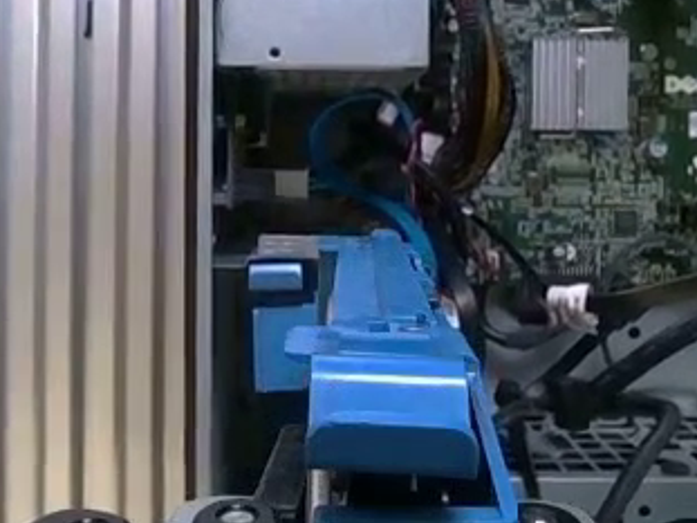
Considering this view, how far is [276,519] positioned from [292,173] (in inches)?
8.41

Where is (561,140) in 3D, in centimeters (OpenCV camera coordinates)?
(9.7, -5.6, 40.6)

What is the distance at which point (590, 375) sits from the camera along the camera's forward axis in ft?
1.369

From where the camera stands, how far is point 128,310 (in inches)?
16.79

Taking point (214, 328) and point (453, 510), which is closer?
point (453, 510)

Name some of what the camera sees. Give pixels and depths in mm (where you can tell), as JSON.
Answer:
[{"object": "blue cable", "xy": [397, 216]}, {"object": "motherboard", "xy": [662, 156], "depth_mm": 402}]

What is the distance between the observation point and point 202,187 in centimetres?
25.6

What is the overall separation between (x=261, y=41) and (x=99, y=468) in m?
0.260

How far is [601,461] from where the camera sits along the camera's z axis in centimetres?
36.2

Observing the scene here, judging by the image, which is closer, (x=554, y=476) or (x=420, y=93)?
(x=554, y=476)

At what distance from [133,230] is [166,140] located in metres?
0.046

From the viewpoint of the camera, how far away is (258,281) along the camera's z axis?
0.880 ft

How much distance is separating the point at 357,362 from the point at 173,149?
0.320 meters

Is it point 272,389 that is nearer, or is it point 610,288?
point 272,389

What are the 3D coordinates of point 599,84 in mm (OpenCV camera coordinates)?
(112, -80, 398)

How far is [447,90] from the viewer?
1.237 feet

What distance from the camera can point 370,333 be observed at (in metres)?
0.141

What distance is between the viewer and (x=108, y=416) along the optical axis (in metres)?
0.429
